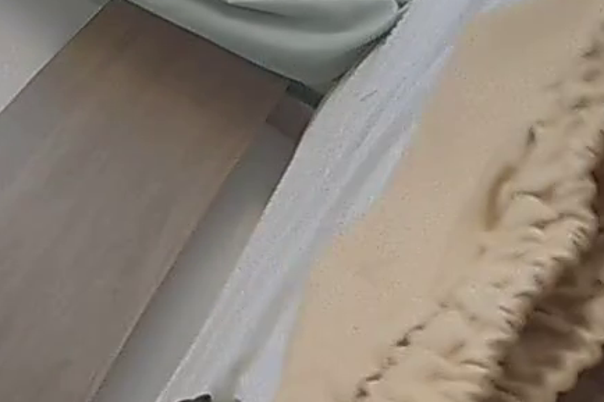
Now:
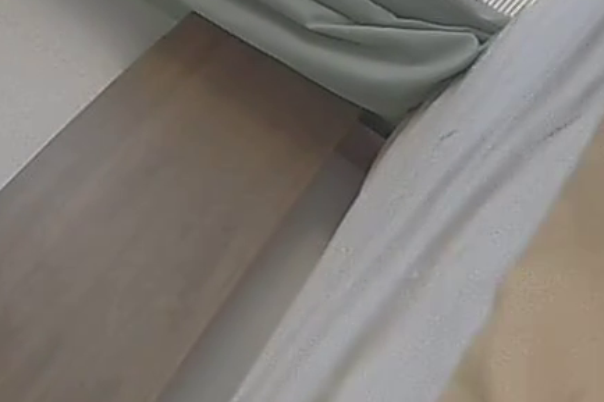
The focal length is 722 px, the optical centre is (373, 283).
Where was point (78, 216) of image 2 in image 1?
[16, 204]
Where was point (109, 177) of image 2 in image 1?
[44, 163]
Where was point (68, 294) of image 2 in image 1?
[11, 281]
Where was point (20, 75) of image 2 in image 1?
out of view
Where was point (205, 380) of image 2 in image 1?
[152, 356]
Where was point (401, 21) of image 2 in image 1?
out of view
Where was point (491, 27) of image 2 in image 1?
out of view
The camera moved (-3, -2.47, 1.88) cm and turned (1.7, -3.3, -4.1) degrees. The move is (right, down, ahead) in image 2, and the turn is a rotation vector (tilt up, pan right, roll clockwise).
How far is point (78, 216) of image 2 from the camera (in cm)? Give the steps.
Match in image 1: (16, 204)
Lens distortion: too large to triangulate
Depth ≈ 107.5 cm
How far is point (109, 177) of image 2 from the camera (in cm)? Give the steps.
Match in image 1: (44, 163)
Lens distortion: too large to triangulate
Depth ≈ 112.3 cm
